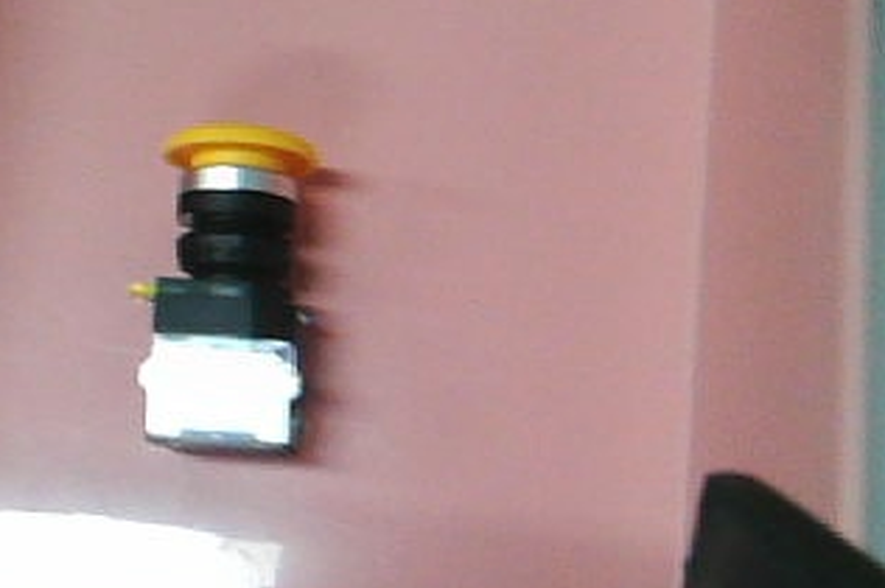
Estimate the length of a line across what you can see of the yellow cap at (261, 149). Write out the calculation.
Actual size ≈ 3.7 cm
Opposite edges: (167, 143), (317, 154)
Size in the image = √((317 − 167)² + (154 − 143)²) = 150 px
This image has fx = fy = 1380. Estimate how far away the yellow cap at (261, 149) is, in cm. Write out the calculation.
Distance = focal length × actual size / size in the image = 1380 × 3.7 / 150 = 34.0 cm
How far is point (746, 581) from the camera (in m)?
0.101
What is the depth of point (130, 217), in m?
0.362
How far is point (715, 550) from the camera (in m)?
0.106
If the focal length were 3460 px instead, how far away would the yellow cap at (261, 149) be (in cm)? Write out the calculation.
Distance = focal length × actual size / size in the image = 3460 × 3.7 / 150 = 85.3 cm
